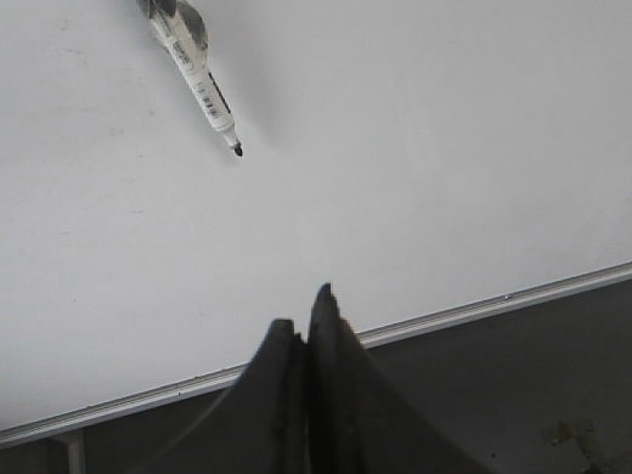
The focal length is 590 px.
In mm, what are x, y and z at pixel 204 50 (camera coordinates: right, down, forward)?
(-63, -106, 337)

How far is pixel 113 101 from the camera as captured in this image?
1.169ft

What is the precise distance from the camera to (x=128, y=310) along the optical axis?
43.3 centimetres

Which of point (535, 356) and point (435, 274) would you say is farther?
point (535, 356)

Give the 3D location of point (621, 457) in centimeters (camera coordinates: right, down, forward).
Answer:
(56.3, 40.6, 111.9)

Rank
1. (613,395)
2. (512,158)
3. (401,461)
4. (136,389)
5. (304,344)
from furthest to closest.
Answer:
(613,395), (136,389), (512,158), (304,344), (401,461)

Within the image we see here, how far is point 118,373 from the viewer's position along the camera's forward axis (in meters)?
0.460

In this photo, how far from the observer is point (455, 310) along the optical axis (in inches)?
19.71

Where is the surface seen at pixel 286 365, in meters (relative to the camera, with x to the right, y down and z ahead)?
(-0.005, 0.022, 0.102)

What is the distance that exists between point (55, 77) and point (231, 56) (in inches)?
4.00

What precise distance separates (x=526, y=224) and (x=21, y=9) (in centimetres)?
37.3

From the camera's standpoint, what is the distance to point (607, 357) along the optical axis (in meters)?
1.202

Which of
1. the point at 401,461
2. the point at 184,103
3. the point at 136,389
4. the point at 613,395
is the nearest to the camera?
the point at 401,461

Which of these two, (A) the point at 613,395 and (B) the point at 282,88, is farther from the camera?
(A) the point at 613,395

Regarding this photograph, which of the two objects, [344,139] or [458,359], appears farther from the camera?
[458,359]

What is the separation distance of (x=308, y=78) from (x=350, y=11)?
0.047 metres

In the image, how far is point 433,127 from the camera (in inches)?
16.11

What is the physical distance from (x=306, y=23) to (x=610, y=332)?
1105 mm

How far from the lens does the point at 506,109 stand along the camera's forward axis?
16.28 inches

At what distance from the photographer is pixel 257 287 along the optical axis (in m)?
0.447

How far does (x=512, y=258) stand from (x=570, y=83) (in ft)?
0.470

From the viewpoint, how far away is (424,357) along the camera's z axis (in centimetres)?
122.1

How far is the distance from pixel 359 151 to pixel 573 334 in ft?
3.249
